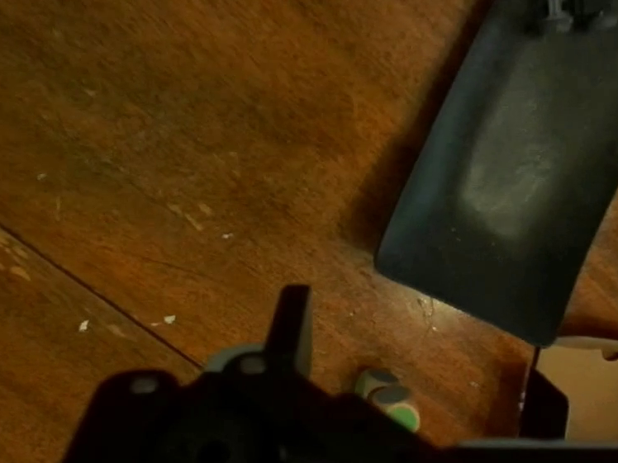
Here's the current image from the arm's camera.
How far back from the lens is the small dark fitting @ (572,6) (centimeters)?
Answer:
approximately 27.2 cm
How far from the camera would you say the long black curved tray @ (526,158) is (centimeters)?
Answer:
approximately 28.9 cm
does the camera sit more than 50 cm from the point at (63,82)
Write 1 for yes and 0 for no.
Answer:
0
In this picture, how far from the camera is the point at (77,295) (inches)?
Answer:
approximately 11.7 in
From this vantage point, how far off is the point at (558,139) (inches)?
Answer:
approximately 11.3 in
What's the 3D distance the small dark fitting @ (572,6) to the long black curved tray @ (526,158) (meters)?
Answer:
approximately 0.071 m
